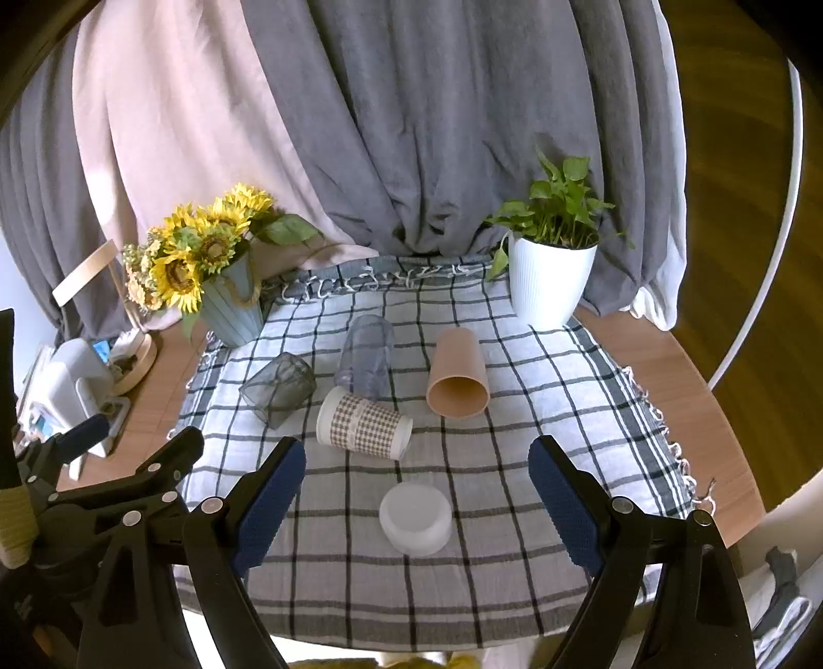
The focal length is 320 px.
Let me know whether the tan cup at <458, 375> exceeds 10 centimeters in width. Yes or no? No.
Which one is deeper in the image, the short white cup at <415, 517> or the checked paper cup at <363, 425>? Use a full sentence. From the camera's viewpoint, the farther of the checked paper cup at <363, 425> and the short white cup at <415, 517> is the checked paper cup.
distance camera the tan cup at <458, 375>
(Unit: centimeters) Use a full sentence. The tan cup at <458, 375> has a depth from the camera of 34.5 centimeters.
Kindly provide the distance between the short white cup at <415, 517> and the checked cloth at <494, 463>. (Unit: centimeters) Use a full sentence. Going straight from the short white cup at <415, 517> to the checked cloth at <494, 463> covers 13.1 centimeters.
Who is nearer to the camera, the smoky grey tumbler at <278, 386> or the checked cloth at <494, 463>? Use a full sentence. The smoky grey tumbler at <278, 386> and the checked cloth at <494, 463> differ in depth, and the closer of them is the checked cloth.
